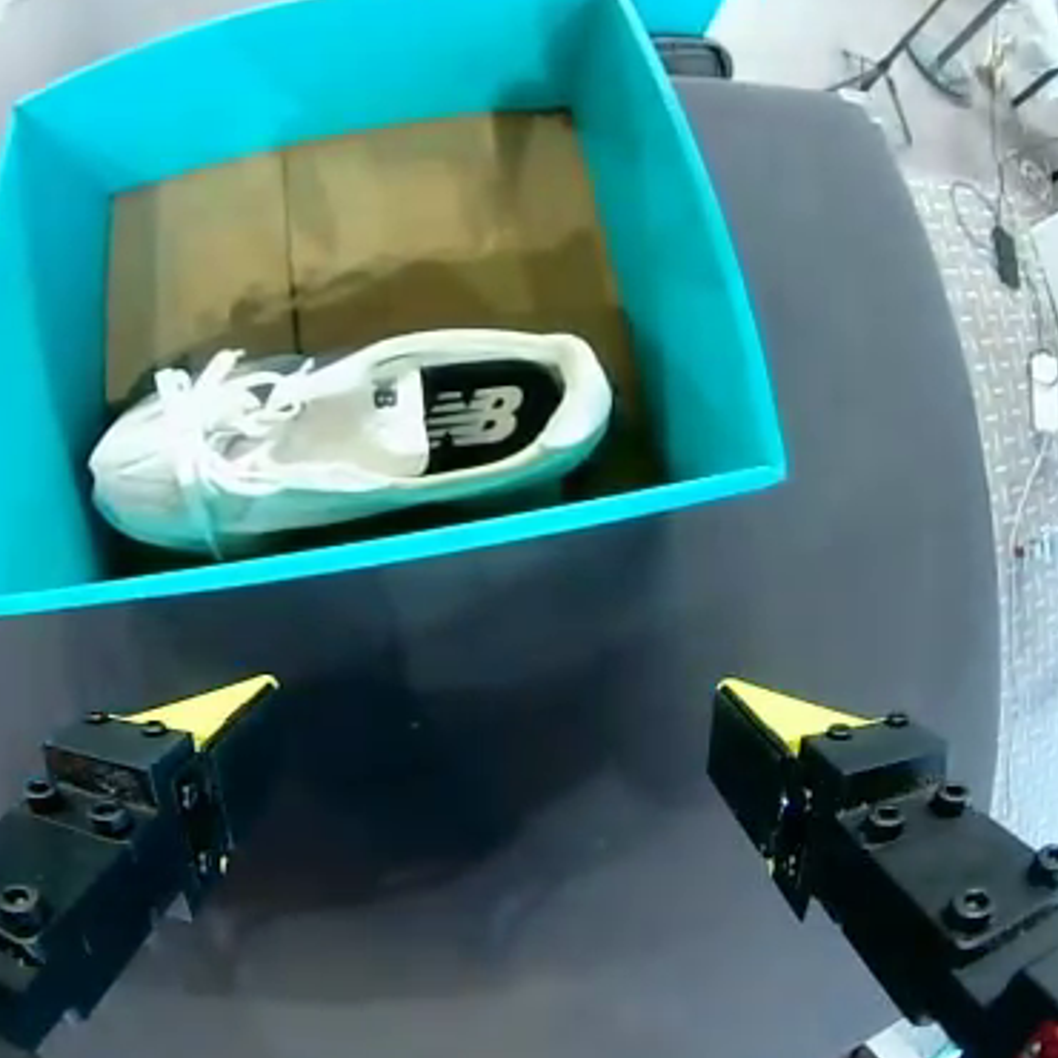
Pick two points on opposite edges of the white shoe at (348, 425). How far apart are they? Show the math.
Actual size ≈ 7.6 cm
Endpoints: (334, 356), (368, 518)
Size in the image = √((368 − 334)² + (518 − 356)²) = 166 px
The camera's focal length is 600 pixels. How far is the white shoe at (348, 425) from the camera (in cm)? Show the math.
Distance from the camera = focal length × actual size ÷ size in the image = 600 × 7.6 ÷ 166 = 27.5 cm
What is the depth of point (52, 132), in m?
0.260
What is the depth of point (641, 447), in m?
0.367
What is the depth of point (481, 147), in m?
0.378
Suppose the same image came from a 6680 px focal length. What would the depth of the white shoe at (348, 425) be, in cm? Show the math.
Distance from the camera = focal length × actual size ÷ size in the image = 6680 × 7.6 ÷ 166 = 305.8 cm
